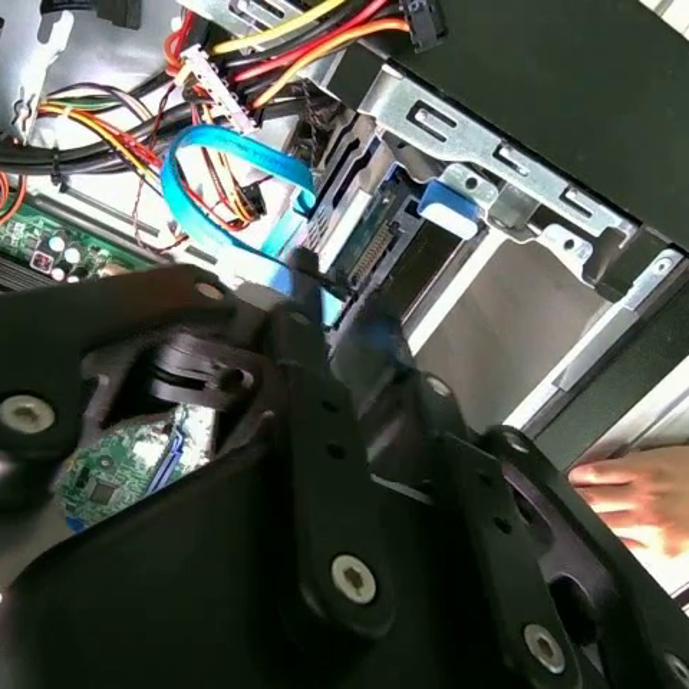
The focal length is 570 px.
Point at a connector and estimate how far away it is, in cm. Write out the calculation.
Pixel: (194, 56)
Endpoints: (187, 50), (247, 133)
Apparent size = √((247 − 187)² + (133 − 50)²) = 102 px
True size ≈ 2.3 cm
Depth = focal length × true size ÷ apparent size = 570 × 2.3 ÷ 102 = 12.9 cm
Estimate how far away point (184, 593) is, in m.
0.063
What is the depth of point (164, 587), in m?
0.062
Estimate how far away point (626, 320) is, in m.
0.167
